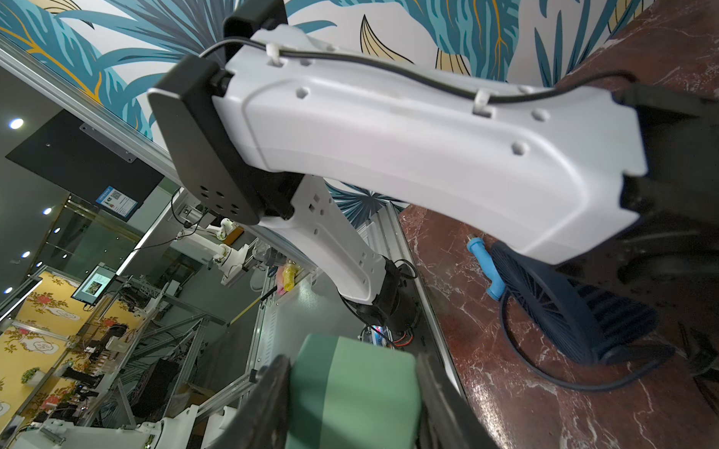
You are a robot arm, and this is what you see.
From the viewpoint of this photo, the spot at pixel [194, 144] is 14 cm away.
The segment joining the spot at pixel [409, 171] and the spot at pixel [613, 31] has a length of 73 cm.
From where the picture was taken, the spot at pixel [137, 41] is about 45 cm away.
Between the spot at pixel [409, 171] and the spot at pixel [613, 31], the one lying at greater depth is the spot at pixel [613, 31].
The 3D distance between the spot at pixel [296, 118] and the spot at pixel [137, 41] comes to 56 cm.
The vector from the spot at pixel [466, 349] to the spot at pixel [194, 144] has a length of 40 cm.
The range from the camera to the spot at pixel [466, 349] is 38 cm.
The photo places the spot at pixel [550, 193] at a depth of 10 cm.
